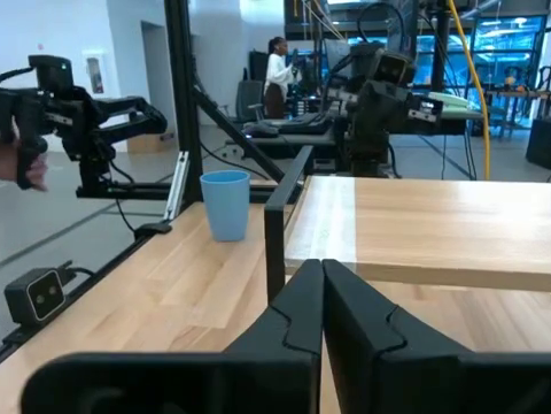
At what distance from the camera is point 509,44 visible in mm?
4595

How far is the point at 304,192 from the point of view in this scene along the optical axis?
34.3cm

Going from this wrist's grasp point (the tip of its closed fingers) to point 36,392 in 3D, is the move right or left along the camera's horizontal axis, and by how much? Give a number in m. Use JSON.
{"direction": "left", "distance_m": 0.038}

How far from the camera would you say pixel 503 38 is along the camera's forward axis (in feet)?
15.09

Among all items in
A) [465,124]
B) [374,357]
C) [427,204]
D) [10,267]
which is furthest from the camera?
[10,267]

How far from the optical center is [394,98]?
0.55m

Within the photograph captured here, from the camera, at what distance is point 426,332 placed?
63 millimetres

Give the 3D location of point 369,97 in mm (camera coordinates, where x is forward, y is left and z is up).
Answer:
(548, -139, 162)

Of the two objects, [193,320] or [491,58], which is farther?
[491,58]

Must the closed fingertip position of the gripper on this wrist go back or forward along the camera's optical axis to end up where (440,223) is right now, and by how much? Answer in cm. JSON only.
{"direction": "forward", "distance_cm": 15.4}

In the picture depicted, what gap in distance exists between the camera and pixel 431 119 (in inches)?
22.70

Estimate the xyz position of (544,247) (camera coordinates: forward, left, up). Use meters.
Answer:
(0.222, -0.166, -0.025)

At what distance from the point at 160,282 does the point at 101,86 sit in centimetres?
526.7

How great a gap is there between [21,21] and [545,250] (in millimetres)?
5807

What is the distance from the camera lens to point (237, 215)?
0.60 meters

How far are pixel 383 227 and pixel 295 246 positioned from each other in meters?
0.07

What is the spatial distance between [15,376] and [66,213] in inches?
130.06

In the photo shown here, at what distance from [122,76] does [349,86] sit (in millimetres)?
5285

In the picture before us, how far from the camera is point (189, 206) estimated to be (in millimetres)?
788

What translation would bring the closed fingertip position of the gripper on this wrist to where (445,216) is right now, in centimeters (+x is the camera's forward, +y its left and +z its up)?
(16.7, -11.4, 1.2)

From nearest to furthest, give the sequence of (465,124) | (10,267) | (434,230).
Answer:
(434,230) < (465,124) < (10,267)

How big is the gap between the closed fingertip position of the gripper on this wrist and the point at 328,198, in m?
0.22

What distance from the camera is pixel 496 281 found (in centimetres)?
19.7

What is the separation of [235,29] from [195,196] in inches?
188.60

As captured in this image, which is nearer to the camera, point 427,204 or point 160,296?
point 427,204

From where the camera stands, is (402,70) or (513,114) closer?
(402,70)

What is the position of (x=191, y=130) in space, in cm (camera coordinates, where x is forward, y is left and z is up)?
(76.5, 17.0, 15.4)
